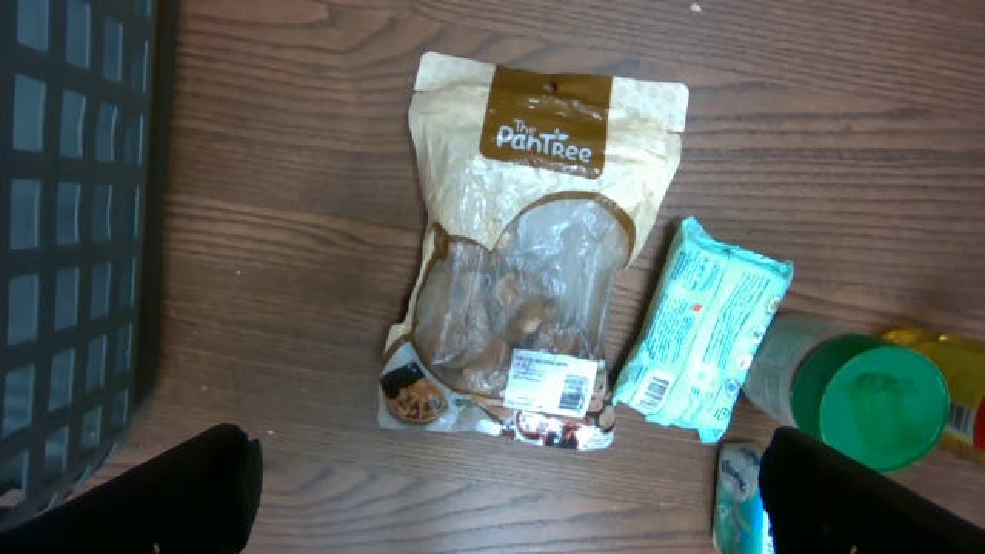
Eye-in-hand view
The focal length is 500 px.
Input: Measured side to side, is the white barcode label at pixel <551, 379> larger than 30 millimeters?
Output: Yep.
Input: Camera distance of the snack pouch at pixel <548, 148>, in mm?
Output: Roughly 275 millimeters.
Input: How far is the snack pouch at pixel <548, 148> located from the white barcode label at pixel <551, 379>, in mm?
Output: Roughly 129 millimeters.
Input: Estimate depth: the white barcode label at pixel <551, 379>. [mm]
Output: Roughly 285 millimeters.
